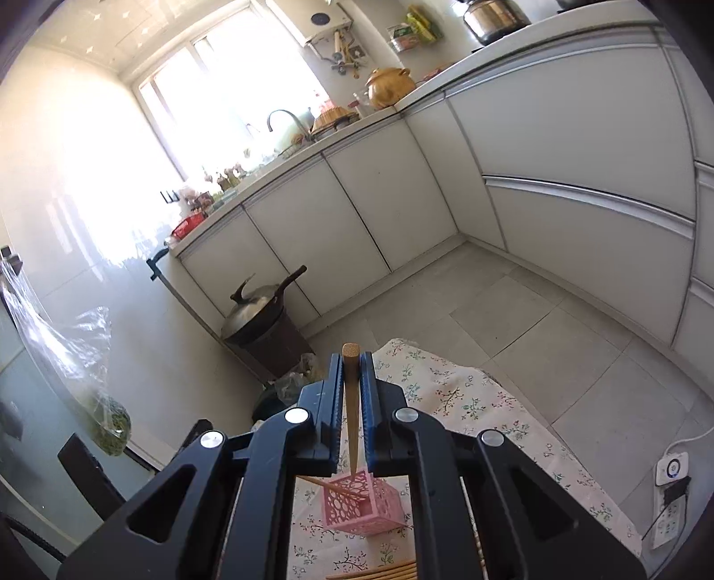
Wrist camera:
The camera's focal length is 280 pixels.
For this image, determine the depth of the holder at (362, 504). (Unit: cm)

30.7 centimeters

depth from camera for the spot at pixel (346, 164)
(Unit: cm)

108.1 centimeters

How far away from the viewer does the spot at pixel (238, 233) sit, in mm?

1114 millimeters

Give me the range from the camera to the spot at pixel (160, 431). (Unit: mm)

540 millimeters

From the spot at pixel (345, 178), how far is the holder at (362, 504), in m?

1.129 meters

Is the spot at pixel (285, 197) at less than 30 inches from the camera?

no

